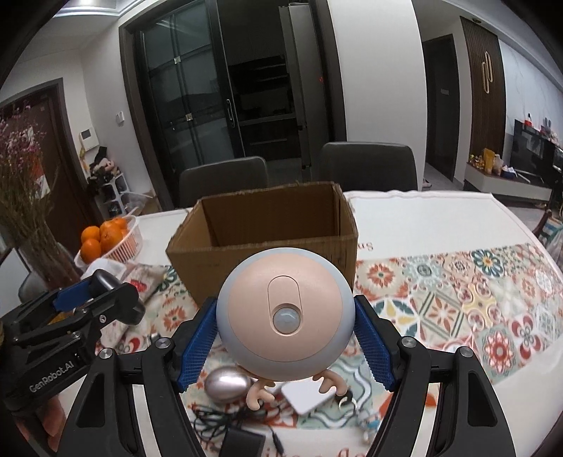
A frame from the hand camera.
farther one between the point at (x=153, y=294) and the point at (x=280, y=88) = point at (x=280, y=88)
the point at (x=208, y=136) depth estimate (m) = 1.41
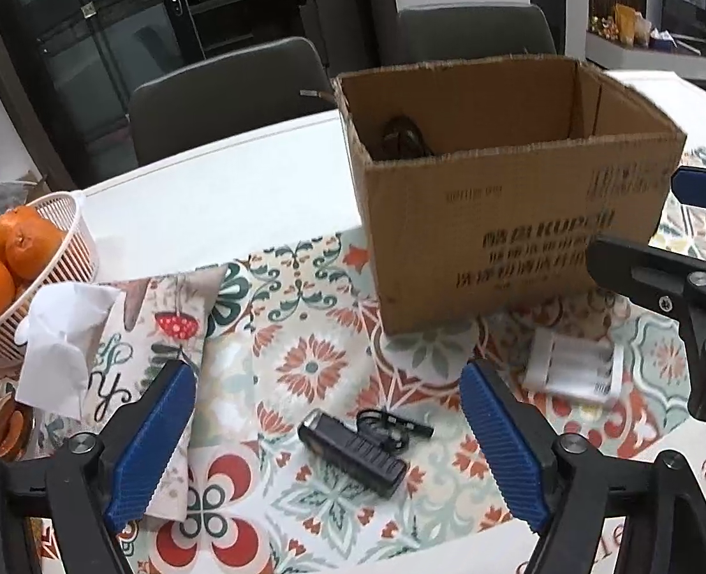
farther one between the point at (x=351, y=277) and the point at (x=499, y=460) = point at (x=351, y=277)
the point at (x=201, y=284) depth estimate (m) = 0.31
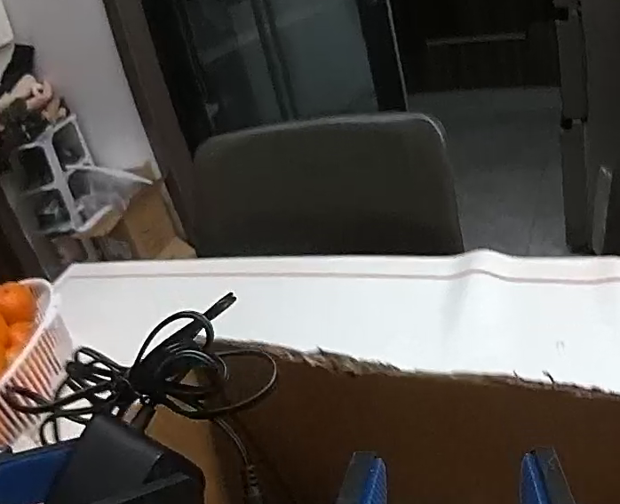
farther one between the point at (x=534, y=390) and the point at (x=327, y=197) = point at (x=327, y=197)
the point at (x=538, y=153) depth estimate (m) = 2.24
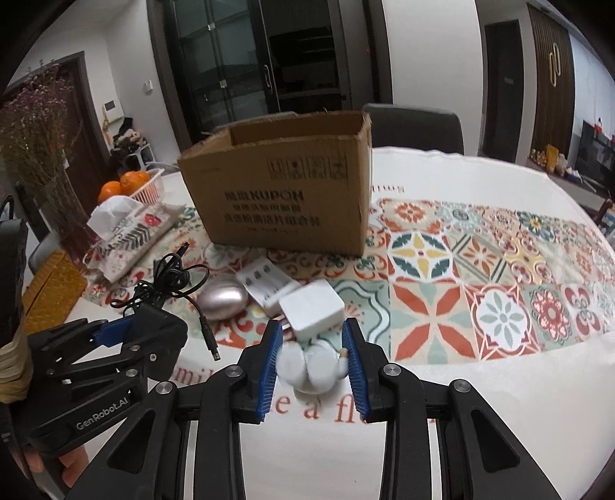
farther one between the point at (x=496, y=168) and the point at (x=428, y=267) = point at (x=496, y=168)
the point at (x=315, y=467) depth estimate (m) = 0.13
